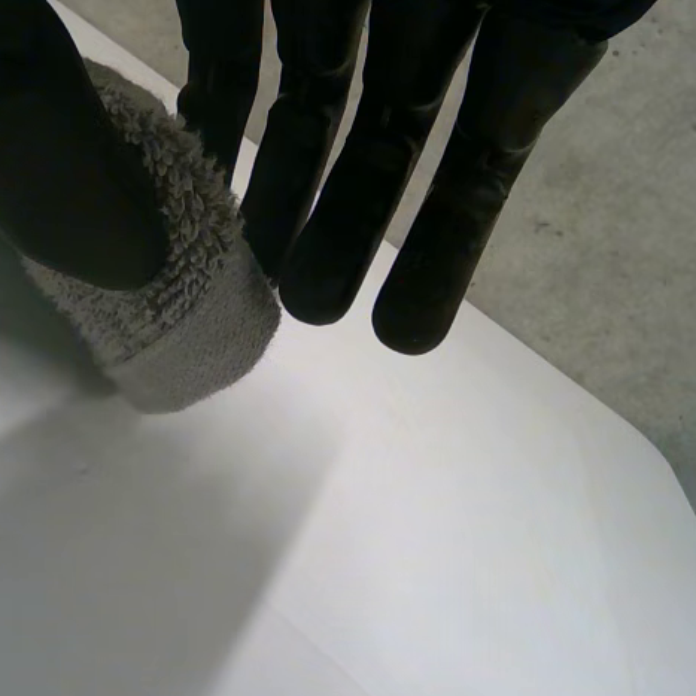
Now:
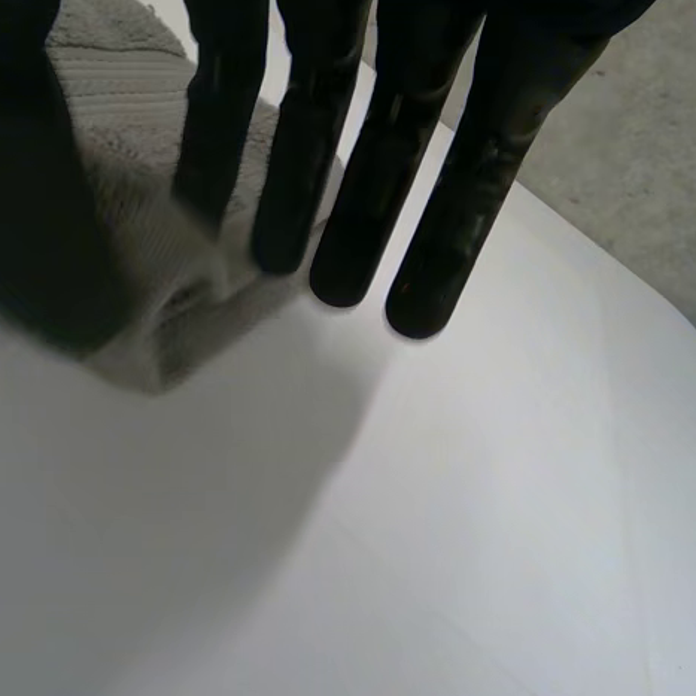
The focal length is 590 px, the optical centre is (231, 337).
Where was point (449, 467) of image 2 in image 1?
[491, 665]
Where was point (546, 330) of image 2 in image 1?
[542, 494]
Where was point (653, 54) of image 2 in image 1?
[600, 220]
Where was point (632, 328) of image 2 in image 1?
[611, 471]
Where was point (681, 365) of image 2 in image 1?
[657, 503]
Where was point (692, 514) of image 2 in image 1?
[689, 675]
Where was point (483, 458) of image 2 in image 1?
[515, 649]
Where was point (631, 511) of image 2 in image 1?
[638, 682]
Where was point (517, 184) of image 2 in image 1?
[494, 324]
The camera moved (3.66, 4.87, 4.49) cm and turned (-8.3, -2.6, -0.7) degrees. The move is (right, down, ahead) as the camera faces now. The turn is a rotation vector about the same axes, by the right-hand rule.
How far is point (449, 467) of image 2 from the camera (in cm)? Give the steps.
Match in image 1: (491, 665)
Lens distortion: small
Without the rotation = (491, 665) rotated by (8.3, 2.6, 0.7) degrees = (502, 569)
Disparity in y = 569 - 467 = 102 px
Pixels from centre = 569 - 337 = 232 px
Depth = (focal length × move down - pixels from centre × move ahead) / disparity = (590 × 4.87 - 232 × 4.49) / 102 = (2873.3 - 1041.68) / 102 = 1831.62 / 102 = 18.0 cm
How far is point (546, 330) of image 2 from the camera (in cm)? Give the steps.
Match in image 1: (542, 494)
Lens distortion: small
Without the rotation = (542, 494) rotated by (8.3, 2.6, 0.7) degrees = (566, 412)
Disparity in y = 412 - 330 = 82 px
Pixels from centre = 412 - 337 = 75 px
Depth = (focal length × move down - pixels from centre × move ahead) / disparity = (590 × 4.87 - 75 × 4.49) / 82 = (2873.3 - 336.75) / 82 = 2536.55 / 82 = 30.9 cm
